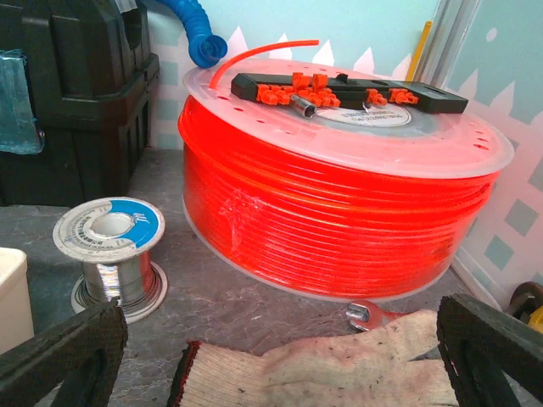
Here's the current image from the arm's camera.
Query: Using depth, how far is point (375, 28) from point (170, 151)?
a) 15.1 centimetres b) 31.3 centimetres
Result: b)
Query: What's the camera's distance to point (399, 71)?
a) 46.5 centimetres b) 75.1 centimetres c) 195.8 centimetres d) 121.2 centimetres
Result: a)
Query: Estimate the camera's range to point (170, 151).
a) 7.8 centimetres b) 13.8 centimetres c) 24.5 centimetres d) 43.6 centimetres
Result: d)
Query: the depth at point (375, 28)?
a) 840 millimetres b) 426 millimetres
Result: b)
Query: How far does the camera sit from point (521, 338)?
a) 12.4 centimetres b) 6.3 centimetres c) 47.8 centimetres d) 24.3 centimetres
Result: b)
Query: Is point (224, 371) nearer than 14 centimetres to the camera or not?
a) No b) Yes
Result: a)
